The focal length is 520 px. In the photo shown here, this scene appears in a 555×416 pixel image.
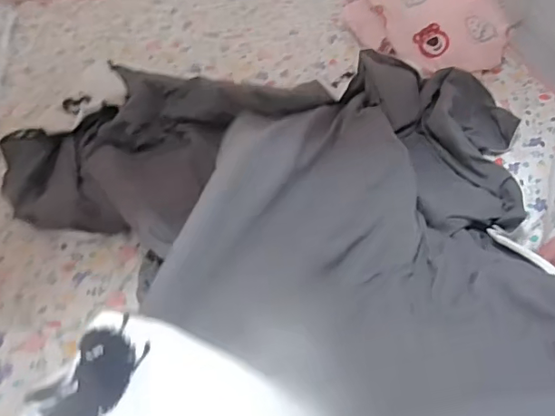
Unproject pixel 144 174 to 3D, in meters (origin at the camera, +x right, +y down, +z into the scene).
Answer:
(-0.253, -0.070, 1.131)

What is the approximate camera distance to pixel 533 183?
1.100 metres

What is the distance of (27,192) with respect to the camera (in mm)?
1321

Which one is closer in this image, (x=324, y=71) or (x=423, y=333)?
(x=423, y=333)

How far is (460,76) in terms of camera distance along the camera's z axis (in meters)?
1.297

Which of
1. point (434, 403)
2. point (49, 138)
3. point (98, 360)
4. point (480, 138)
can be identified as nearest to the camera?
point (98, 360)

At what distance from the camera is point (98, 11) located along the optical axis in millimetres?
1892

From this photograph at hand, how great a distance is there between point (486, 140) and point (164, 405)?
1110 millimetres

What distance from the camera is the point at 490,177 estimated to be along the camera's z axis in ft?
3.488

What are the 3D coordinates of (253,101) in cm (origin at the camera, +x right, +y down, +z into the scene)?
(-4.8, -26.3, 130.9)

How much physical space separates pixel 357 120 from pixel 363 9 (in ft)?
1.938

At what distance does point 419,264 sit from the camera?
0.853 m

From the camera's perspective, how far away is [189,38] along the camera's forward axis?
170.2cm

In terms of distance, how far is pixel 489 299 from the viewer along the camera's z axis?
68.2 centimetres

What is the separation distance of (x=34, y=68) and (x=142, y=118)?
1.643ft

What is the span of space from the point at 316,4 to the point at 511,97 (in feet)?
2.494

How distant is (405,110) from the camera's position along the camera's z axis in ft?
4.157

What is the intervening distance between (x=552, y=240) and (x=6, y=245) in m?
1.158

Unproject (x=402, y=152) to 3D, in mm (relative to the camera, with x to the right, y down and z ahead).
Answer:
(283, -124, 1138)

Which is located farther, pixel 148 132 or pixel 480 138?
pixel 148 132

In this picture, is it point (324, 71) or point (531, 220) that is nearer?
point (531, 220)

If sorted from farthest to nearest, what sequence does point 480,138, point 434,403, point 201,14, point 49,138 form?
1. point 201,14
2. point 49,138
3. point 480,138
4. point 434,403

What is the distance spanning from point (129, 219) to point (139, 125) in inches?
14.49
